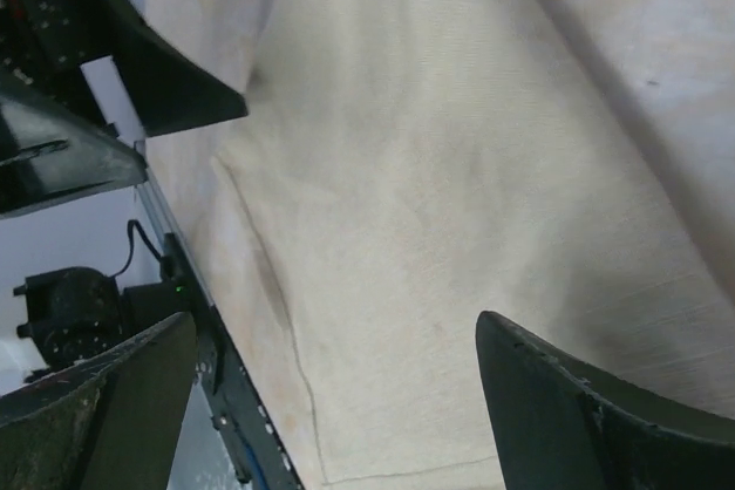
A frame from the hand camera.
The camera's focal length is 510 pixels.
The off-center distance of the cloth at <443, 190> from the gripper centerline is 40 mm right.
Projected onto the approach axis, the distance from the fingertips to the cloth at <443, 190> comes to 63 mm.
